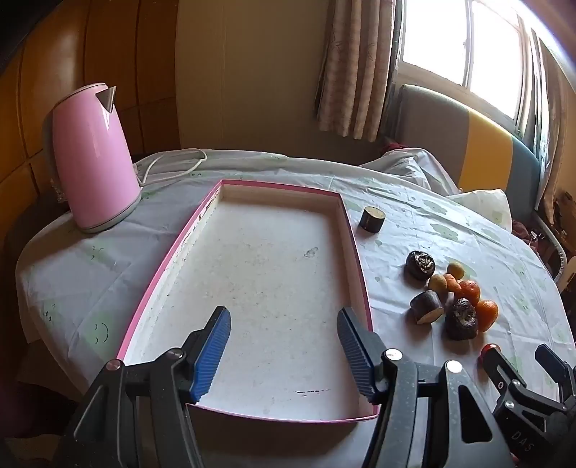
In terms of distance to the camera, between the spot at pixel (399,157) and the pink tray seen at (355,252) the larger belongs to the spot at pixel (399,157).
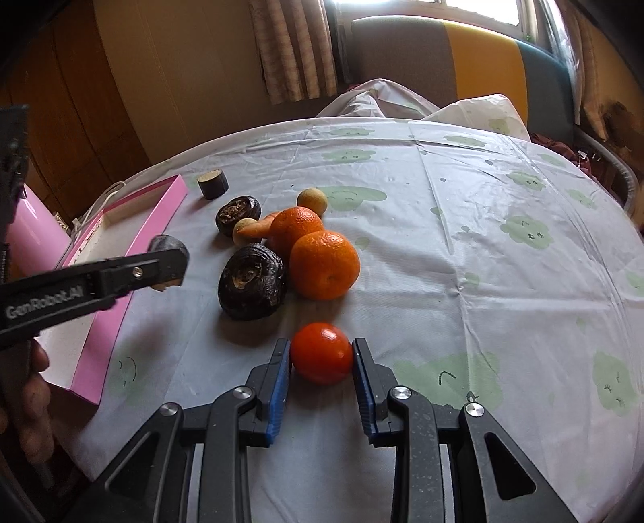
In terms of distance to the camera, between the carrot seen at (258,229) and the small red tomato seen at (321,353) the larger belongs to the carrot.
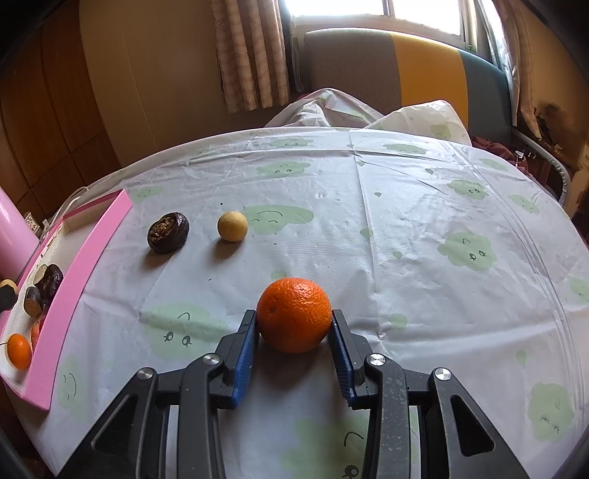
In terms of distance to the camera, between the spot at pixel (297,392) and the spot at pixel (405,248) the larger belongs to the spot at pixel (405,248).
